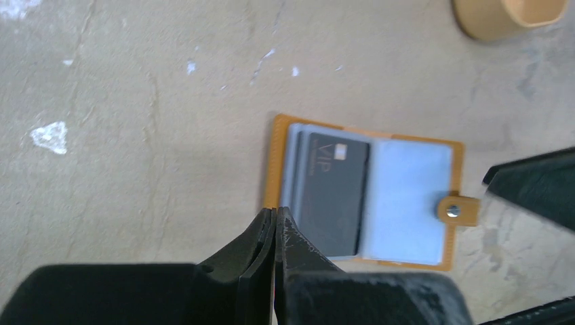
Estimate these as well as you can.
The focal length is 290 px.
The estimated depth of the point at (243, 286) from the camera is 4.5 centimetres.
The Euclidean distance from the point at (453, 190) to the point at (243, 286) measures 22.1 centimetres.
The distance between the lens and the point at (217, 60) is 18.8 centimetres.
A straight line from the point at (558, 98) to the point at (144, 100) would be 42.9 centimetres long.
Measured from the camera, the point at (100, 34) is 16.3 centimetres away.
